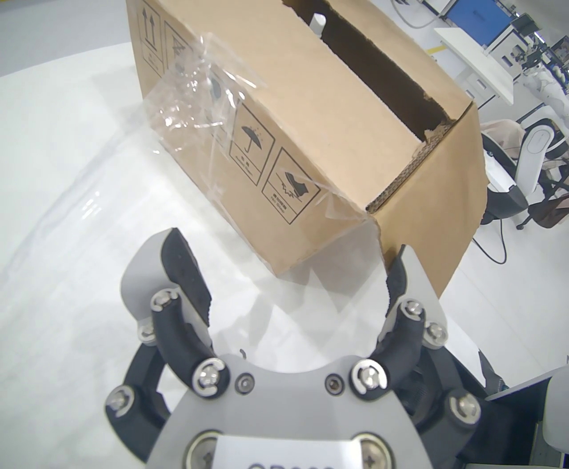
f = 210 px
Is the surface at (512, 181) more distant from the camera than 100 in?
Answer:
No.
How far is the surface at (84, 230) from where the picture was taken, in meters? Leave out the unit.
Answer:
0.196
